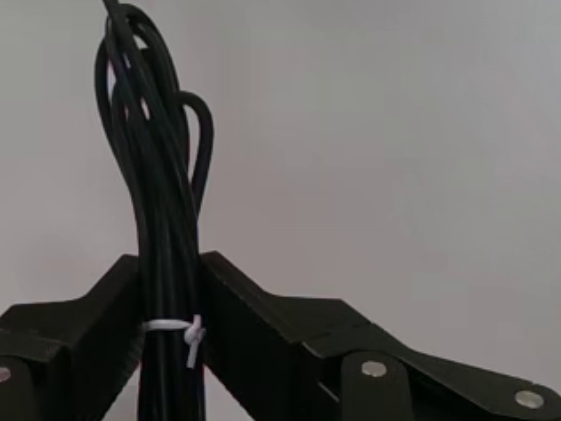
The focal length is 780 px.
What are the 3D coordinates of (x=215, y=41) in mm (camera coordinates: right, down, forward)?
(-26, -65, 305)

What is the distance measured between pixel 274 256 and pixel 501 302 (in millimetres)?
77

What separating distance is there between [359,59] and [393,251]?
7.2 centimetres

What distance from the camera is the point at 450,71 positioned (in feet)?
0.965

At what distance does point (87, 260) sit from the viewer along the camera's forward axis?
0.892ft

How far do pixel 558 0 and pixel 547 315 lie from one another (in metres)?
0.109

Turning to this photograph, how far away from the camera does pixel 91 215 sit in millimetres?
276

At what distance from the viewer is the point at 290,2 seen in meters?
0.305

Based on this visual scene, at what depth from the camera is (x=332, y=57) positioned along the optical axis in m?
0.300

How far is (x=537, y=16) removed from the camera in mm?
294

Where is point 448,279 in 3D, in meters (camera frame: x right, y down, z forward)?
(0.055, 0.024, 0.280)

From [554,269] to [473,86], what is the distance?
0.225 feet

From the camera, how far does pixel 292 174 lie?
29.3cm

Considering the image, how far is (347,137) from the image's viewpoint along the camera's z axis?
0.293m

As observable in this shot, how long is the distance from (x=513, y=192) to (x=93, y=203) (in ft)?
0.477

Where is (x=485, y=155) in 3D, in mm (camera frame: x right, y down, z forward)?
(68, -18, 287)

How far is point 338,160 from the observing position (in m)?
0.292

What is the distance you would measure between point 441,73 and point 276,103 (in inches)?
2.30
